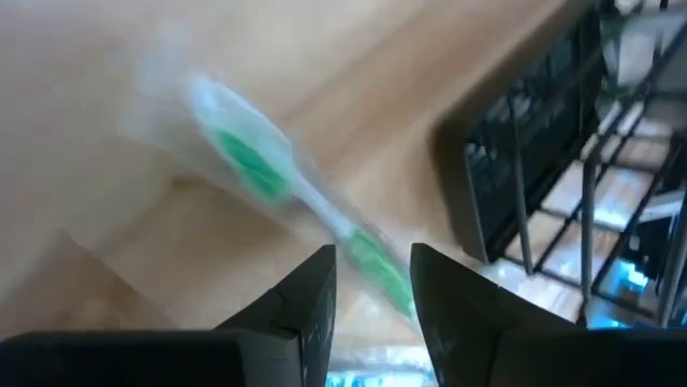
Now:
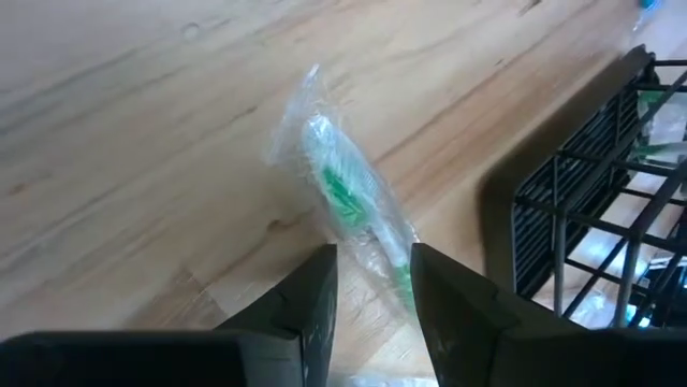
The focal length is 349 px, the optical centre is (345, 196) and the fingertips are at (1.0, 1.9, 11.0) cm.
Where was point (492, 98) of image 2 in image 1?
[429, 31]
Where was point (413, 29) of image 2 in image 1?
out of view
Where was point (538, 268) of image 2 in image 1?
[509, 221]
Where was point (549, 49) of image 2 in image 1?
out of view
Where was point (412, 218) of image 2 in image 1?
[352, 174]
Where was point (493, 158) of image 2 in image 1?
[444, 101]
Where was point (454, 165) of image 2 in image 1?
[395, 109]
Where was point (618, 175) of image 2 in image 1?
[588, 120]
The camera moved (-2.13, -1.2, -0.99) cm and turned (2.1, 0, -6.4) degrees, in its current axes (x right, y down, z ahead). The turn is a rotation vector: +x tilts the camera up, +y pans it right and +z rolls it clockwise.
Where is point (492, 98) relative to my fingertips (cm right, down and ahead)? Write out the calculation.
In image 1: (429, 31)
Lens distortion: small
With the camera's turn undone = (429, 31) rotated by (-2.1, 0, 6.4) degrees = (445, 57)
Parallax in x = 445 - 492 = -47 px
Pixels from centre = 445 - 345 = 100 px
Depth = (focal length * move right - pixels from centre * move ahead) / parallax = (349 * (-2.13) - 100 * (-0.99)) / (-47) = (-743.37 - (-99)) / (-47) = -644.37 / (-47) = 13.7 cm
Right of the camera = (x - centre x) * depth / focal length = (492 - 345) * 13.7 / 349 = 5.8 cm
Down from the camera = (y - centre y) * depth / focal length = (98 - 196) * 13.7 / 349 = -3.8 cm
Offset = (right, down, depth) - fingertips = (5.8, -3.8, 13.7) - (1.0, 1.9, 11.0) = (4.8, -5.7, 2.7) cm
If I closed now, would that point be between the fingertips? no
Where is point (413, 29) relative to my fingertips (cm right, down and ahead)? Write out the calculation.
In image 1: out of view, so can't triangulate
Depth ≈ 10.4 cm
Right of the camera = (x - centre x) * depth / focal length = (413 - 345) * 10.4 / 349 = 2.0 cm
Down from the camera = (y - centre y) * depth / focal length = (29 - 196) * 10.4 / 349 = -5.0 cm
Offset = (right, down, depth) - fingertips = (2.0, -5.0, 10.4) - (1.0, 1.9, 11.0) = (1.0, -6.9, -0.6) cm
If I closed now, would that point be between the fingertips? no
